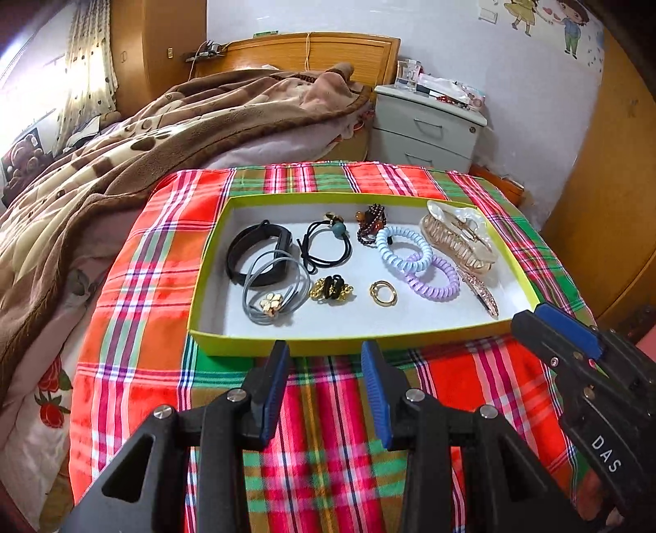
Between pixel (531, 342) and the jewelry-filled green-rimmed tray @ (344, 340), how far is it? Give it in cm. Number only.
10.7
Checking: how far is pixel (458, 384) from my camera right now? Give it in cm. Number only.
15.2
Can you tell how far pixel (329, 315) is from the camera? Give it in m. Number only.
0.183
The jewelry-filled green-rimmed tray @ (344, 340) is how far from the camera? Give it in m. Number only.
0.140
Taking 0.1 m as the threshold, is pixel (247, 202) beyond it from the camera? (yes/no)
yes
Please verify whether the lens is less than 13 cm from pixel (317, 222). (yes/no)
no
